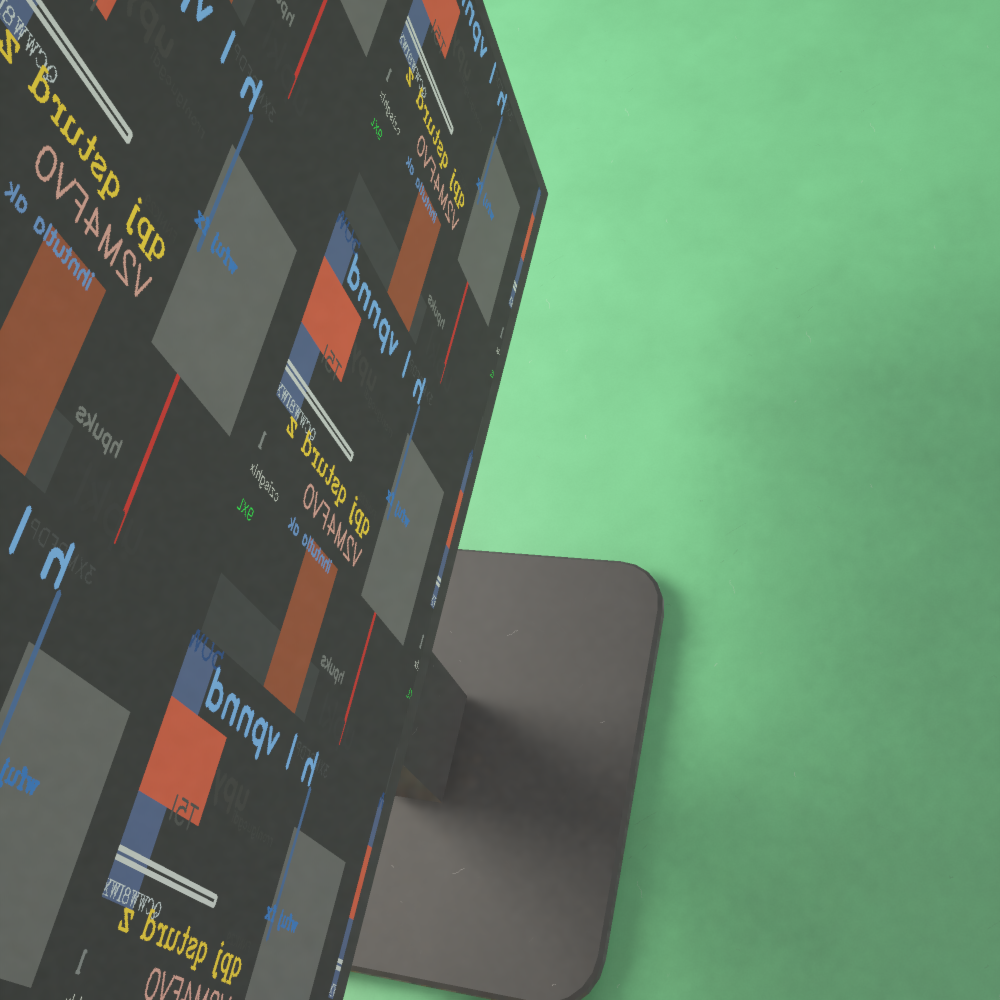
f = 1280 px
Prompt: Please tell me the depth of the monitor at column 285, row 521 as seen from the camera. Use centimetres.
Response: 43.7

Prompt: Tell me the distance from the viewpoint to the surface at column 618, row 323. Use centimetres.
Response: 74.7

Prompt: How far does the surface at column 550, row 557 lie from the point of view of this shot in centimetres?
Response: 67.0

Prompt: The surface at column 474, row 826: more than 30 centimetres from the lens or not? Reply YES or NO.
Response: YES.

Prompt: How far back from the lens is the surface at column 573, row 662 in centimetres?
Response: 63.6

Prompt: Work out how far the surface at column 509, row 841 is from the camera's viewpoint. Use centimetres.
Response: 60.0

Prompt: Estimate the distance that separates the monitor at column 285, row 521 and the surface at column 641, row 701. Use centimetres.
Response: 24.6

